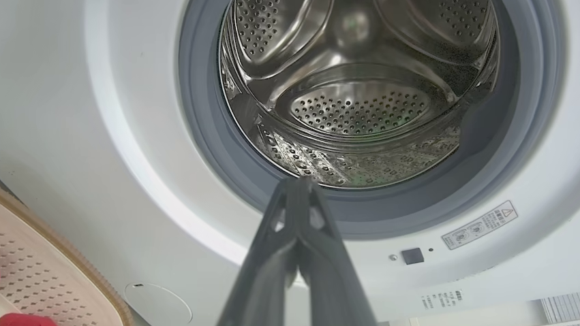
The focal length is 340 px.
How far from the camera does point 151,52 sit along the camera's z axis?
0.328 metres

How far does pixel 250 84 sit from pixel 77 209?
1.382 ft

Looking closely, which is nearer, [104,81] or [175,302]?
[104,81]

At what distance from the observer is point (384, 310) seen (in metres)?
0.435

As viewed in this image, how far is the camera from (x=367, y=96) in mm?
710

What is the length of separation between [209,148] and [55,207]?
0.246 m

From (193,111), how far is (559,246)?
407 millimetres

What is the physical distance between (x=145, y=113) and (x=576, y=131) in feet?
1.374

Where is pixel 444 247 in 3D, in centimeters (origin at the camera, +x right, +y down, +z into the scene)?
(18.2, 10.0, 38.8)

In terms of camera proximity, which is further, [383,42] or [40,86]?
[383,42]

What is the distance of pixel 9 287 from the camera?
0.405 metres

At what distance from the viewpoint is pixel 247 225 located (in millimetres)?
427

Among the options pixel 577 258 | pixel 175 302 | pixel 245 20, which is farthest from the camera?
pixel 245 20

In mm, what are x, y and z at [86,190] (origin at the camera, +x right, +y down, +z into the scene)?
(-250, 35, 420)

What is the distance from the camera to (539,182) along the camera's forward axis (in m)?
0.320

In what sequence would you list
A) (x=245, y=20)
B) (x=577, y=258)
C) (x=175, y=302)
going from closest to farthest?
(x=577, y=258)
(x=175, y=302)
(x=245, y=20)

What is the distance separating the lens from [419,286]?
1.327 feet

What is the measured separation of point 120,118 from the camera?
0.367 m

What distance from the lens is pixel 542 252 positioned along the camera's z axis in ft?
1.122

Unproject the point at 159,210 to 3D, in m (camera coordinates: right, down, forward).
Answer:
(-0.158, 0.058, 0.413)

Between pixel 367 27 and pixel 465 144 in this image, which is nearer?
pixel 465 144

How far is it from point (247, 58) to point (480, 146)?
509 millimetres

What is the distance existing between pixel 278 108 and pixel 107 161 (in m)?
0.430
